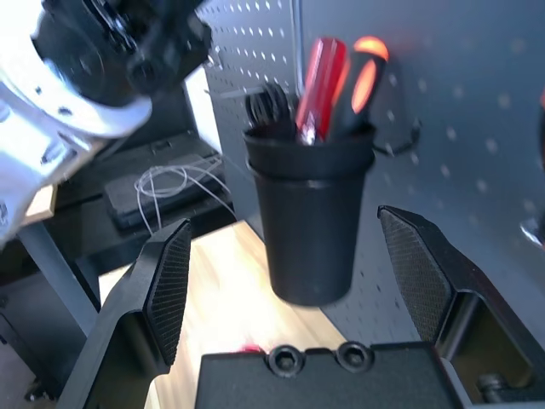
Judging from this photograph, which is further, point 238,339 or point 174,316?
point 238,339

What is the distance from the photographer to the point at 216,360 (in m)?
0.065

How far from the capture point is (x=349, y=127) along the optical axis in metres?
0.199

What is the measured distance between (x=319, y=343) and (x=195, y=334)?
167 millimetres

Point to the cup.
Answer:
(310, 213)

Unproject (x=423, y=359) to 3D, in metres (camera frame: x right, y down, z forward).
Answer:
(0.029, 0.029, 0.063)

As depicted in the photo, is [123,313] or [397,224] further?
[397,224]

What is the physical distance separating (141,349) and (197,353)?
15.00 inches

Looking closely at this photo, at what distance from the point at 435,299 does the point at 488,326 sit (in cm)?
1.4

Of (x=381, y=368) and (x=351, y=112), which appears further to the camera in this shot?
(x=351, y=112)

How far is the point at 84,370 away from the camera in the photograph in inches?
2.69

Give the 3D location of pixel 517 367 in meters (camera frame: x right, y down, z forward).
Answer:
(0.049, 0.032, 0.066)

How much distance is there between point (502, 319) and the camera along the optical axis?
0.071m

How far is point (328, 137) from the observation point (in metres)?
0.208

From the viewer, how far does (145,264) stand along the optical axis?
0.315 ft

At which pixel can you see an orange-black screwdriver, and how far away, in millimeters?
[363, 87], 189 millimeters

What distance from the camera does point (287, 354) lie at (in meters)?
0.065

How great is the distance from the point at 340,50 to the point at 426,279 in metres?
0.150

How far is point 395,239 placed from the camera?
11.6cm
